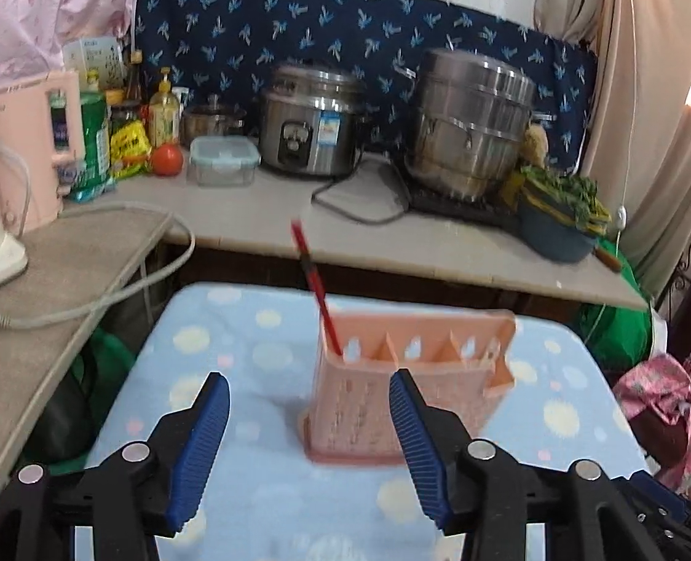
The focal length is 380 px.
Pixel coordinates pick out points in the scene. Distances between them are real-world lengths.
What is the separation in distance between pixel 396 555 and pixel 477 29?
1.198 meters

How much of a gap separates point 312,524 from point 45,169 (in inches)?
24.15

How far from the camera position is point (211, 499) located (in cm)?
28.0

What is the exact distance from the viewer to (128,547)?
0.045 m

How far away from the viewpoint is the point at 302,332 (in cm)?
49.4

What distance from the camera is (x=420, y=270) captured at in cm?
63.2

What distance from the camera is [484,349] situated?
36.0cm

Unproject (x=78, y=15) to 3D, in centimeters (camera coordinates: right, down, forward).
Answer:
(-64.2, -67.0, 58.6)

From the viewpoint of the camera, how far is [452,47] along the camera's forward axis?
91.6cm

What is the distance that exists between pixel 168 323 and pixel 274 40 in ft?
2.835

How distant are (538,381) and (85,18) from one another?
1247 millimetres

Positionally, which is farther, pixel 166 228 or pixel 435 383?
pixel 166 228

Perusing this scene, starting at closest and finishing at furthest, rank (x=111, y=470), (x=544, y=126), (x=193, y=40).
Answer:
(x=111, y=470), (x=193, y=40), (x=544, y=126)

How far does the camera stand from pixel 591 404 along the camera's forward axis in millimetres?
449

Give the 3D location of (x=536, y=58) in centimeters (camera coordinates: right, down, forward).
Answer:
(61.3, -68.2, 91.9)

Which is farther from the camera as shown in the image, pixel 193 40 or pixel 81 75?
pixel 193 40

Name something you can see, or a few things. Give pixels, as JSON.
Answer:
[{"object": "curtain", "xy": [675, 83]}]

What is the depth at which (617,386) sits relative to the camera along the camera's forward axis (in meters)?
0.830
